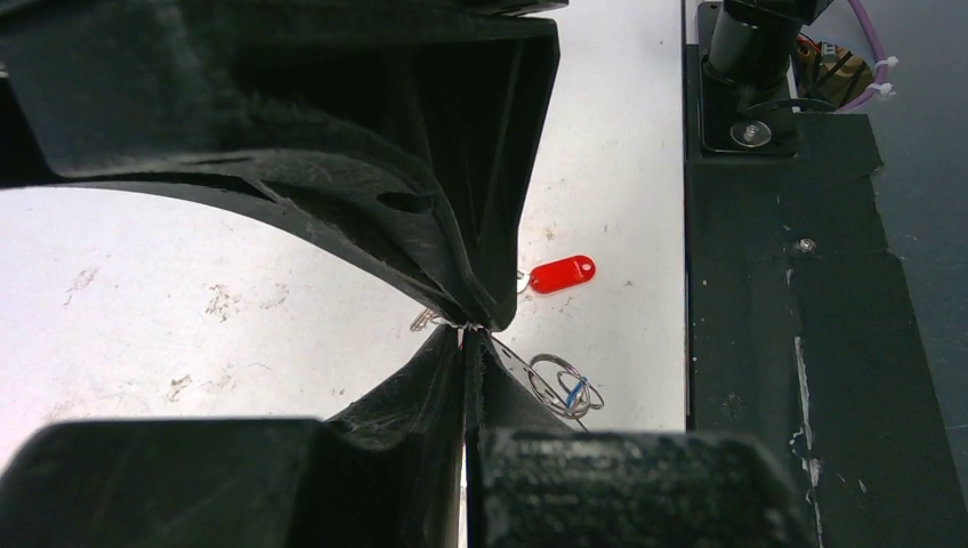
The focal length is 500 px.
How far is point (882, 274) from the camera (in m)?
0.324
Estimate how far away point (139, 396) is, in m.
0.358
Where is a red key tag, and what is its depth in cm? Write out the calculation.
Position in the image: (566, 273)
Edges: (529, 283), (594, 264)
Apparent span = sqrt((594 - 529)^2 + (283 - 264)^2) = 68 px
Real span ≈ 4.9 cm
Distance = focal length * real span / apparent span = 500 * 4.9 / 68 = 36.0 cm
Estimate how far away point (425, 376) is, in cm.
10.1
